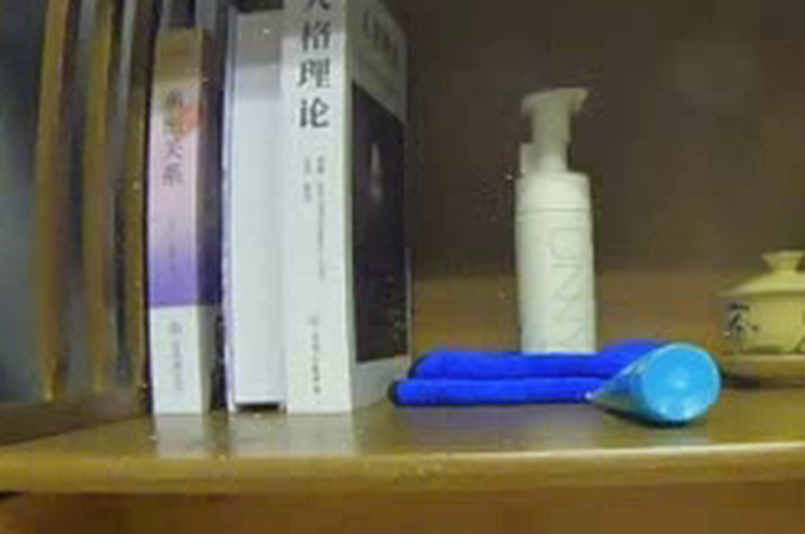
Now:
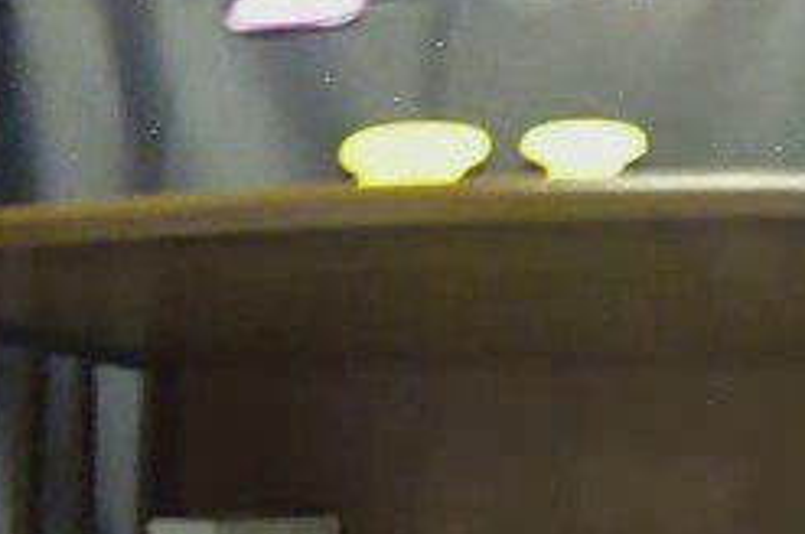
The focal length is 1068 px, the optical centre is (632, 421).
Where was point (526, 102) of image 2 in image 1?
out of view
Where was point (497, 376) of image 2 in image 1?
out of view
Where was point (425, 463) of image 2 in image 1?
[479, 1]
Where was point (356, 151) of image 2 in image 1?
out of view
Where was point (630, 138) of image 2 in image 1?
out of view
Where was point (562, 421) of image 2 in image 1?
out of view
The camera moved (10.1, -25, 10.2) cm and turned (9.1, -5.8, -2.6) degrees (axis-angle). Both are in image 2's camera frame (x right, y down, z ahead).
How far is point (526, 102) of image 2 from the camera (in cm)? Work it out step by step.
Match in image 1: out of view, so can't triangulate
Estimated depth ≈ 105.9 cm
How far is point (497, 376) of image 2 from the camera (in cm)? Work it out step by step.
Match in image 1: out of view, so can't triangulate
Estimated depth ≈ 62.1 cm
